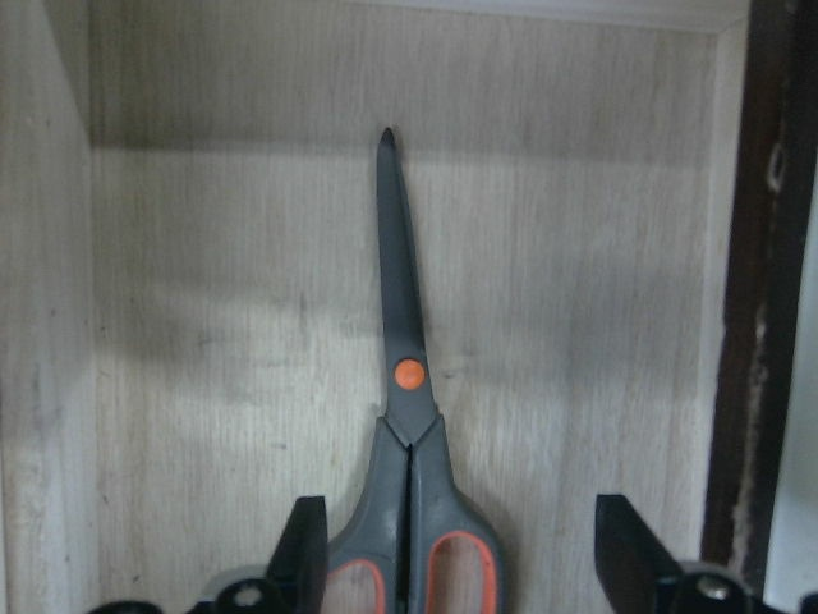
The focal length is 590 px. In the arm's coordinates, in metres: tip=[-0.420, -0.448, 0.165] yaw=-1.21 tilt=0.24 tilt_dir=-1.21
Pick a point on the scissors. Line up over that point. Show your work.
Scissors: at (410, 511)
Going straight down, the gripper lands at: (420, 468)
Error right in the picture ≈ -0.003 m
Error up in the picture ≈ -0.016 m
Picture right, in the arm's axes = (cos(yaw), sin(yaw)) = (cos(-1.21), sin(-1.21)) = (0.353, -0.936)
Picture up, in the arm's axes = (-sin(yaw), cos(yaw)) = (0.936, 0.353)
Move = error right · picture right + error up · picture up = -0.003 · (0.353, -0.936) + (-0.016) · (0.936, 0.353) = (-0.016, -0.003) m
Target = tip + move = (-0.420, -0.448) + (-0.016, -0.003) = (-0.436, -0.451) m
Length of the move = √((-0.016)² + (-0.003)²) = 0.016 m
Lined up before moving (within 0.02 m)? 0.016 < 0.02, so yes
